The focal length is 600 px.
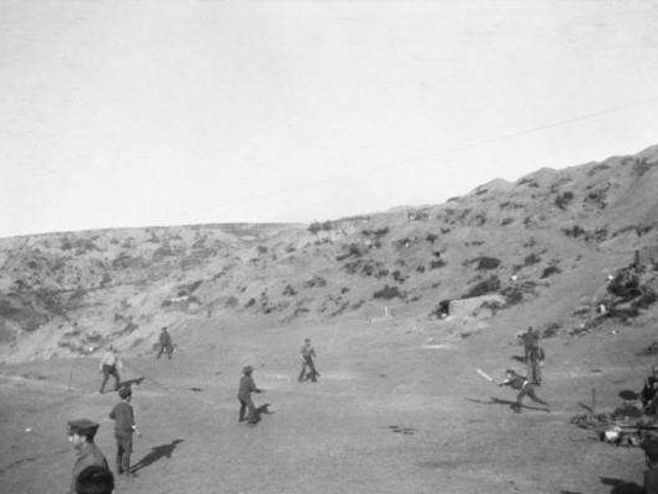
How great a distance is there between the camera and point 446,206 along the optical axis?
66990mm

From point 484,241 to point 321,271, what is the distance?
15532mm

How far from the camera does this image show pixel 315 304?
159 ft

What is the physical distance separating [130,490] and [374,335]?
24.2 meters

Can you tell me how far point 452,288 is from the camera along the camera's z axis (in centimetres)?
4287

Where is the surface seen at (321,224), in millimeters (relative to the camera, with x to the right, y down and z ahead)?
(-924, -2805, 73376)

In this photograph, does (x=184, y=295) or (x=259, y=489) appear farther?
(x=184, y=295)

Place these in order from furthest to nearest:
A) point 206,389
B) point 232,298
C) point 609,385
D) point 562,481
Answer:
point 232,298, point 206,389, point 609,385, point 562,481

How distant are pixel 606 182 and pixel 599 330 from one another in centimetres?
3392

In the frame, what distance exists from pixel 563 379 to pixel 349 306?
85.8 feet

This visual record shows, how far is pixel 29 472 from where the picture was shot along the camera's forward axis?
12810 millimetres

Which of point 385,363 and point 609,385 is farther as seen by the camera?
point 385,363

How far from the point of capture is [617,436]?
1227cm

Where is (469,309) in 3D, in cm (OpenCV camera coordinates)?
(796, 353, 3397)

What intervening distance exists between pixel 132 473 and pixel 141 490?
116 cm

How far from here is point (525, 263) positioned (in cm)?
4237

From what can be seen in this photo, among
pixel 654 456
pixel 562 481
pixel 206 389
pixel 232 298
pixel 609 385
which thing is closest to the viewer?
pixel 654 456

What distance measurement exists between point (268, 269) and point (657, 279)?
41394mm

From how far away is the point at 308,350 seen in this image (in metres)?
23.1

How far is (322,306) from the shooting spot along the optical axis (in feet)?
155

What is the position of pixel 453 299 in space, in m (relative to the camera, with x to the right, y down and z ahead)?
(8.10, 3.42, 38.97)

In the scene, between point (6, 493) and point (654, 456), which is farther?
point (6, 493)

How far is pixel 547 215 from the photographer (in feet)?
175
